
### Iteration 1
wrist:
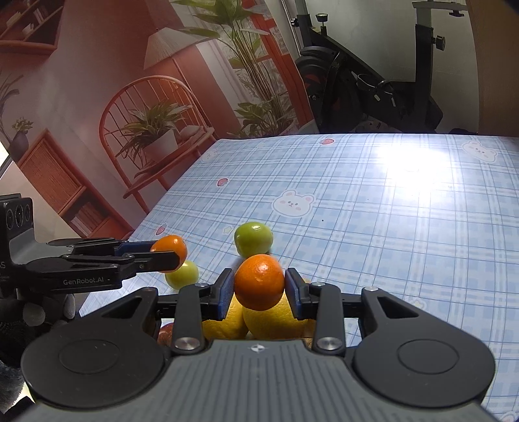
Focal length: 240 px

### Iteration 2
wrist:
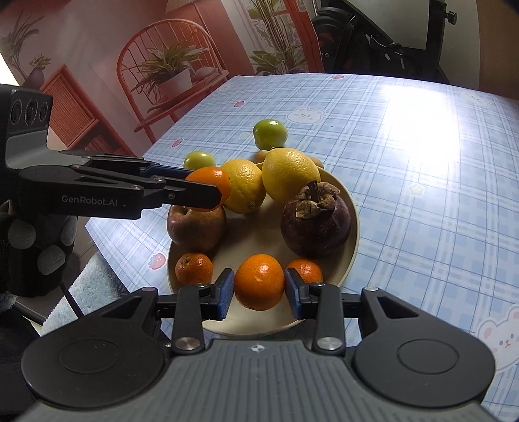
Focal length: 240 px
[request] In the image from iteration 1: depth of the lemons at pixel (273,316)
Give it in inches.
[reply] 7.5 inches.
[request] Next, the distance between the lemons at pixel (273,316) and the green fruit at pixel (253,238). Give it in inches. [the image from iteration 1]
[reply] 4.7 inches.

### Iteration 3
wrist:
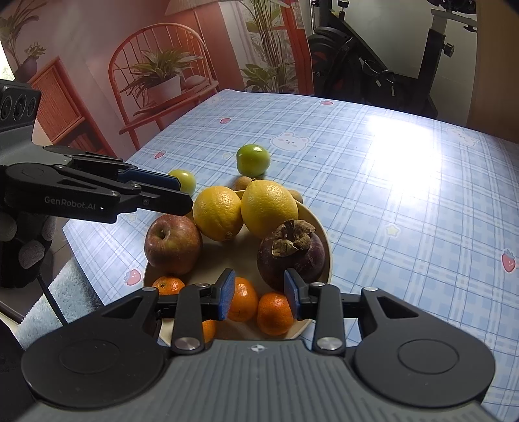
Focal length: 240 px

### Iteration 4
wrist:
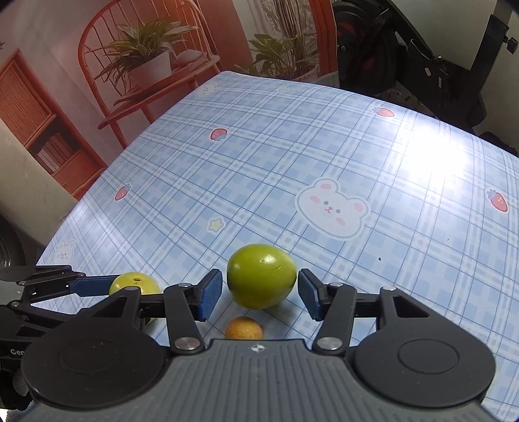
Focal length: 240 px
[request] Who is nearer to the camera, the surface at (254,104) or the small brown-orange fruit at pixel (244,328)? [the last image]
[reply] The small brown-orange fruit at pixel (244,328).
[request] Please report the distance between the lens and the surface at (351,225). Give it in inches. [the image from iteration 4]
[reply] 7.7 inches.
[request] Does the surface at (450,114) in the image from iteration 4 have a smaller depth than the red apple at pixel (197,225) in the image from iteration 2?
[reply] No.
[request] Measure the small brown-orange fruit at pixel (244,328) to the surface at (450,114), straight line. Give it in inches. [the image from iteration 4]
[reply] 37.3 inches.
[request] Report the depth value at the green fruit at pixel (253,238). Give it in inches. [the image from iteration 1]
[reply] 11.6 inches.
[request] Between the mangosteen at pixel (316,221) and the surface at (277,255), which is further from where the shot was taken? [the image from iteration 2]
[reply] The surface at (277,255).
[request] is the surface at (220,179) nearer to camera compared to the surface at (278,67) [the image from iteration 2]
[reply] Yes.
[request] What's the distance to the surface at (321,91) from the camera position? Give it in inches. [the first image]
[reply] 44.1 inches.
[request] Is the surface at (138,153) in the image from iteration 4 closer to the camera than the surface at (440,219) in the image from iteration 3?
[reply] No.
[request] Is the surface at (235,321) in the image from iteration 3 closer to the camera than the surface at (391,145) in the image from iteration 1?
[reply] Yes.
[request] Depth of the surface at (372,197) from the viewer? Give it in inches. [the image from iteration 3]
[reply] 10.9 inches.
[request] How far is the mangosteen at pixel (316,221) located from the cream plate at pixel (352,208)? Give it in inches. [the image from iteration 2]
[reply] 1.8 inches.
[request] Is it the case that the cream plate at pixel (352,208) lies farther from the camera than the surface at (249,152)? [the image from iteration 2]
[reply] No.
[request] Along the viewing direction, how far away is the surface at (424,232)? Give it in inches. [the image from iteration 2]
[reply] 7.5 inches.
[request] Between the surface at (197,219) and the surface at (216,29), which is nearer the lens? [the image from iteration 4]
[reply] The surface at (197,219).
